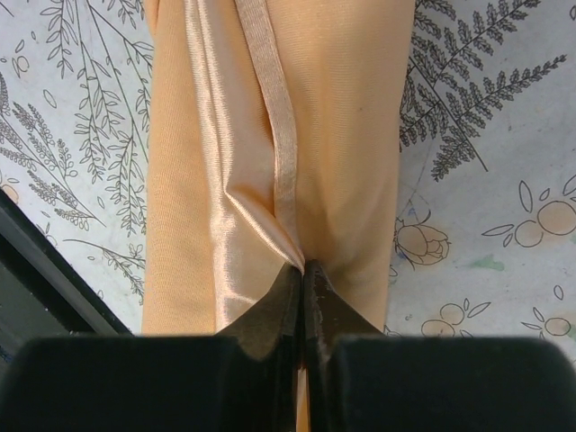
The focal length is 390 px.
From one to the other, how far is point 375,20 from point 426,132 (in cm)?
3.8

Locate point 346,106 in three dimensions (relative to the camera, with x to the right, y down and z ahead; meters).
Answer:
(0.018, -0.034, 0.120)

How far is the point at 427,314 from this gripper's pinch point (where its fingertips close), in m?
0.053

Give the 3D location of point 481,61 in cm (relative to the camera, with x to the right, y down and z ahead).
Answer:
(5.8, -4.6, 11.4)

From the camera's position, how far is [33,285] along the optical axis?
220mm

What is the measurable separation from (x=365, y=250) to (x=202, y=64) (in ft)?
0.271

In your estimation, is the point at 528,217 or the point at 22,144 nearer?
the point at 528,217

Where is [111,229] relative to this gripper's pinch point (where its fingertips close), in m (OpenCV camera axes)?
(-0.088, -0.013, 0.036)

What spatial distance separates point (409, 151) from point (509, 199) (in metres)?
0.036

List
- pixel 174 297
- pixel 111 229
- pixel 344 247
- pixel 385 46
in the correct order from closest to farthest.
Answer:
pixel 385 46, pixel 344 247, pixel 174 297, pixel 111 229

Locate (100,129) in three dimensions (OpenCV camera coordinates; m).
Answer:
(-0.078, -0.036, 0.165)

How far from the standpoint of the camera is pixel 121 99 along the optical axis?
0.157 meters

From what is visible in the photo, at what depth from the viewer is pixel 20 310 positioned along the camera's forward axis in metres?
0.229

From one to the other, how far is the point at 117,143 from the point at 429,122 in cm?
12.4

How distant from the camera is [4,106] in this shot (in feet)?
0.578

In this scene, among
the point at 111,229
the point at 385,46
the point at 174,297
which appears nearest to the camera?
the point at 385,46

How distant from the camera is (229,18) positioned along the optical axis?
12.1 cm

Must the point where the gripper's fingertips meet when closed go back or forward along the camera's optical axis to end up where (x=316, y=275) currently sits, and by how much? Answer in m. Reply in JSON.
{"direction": "back", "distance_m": 0.027}

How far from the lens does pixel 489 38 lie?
0.363 ft

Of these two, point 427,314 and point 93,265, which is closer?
point 427,314

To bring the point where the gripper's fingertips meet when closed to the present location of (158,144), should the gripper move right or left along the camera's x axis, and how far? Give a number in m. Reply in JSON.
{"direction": "left", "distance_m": 0.051}

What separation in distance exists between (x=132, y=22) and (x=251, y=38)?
5.1 centimetres

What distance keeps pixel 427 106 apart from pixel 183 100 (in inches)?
3.16

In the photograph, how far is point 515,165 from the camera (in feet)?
0.397

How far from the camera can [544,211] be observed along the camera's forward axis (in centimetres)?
12.3

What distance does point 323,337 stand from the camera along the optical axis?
75mm
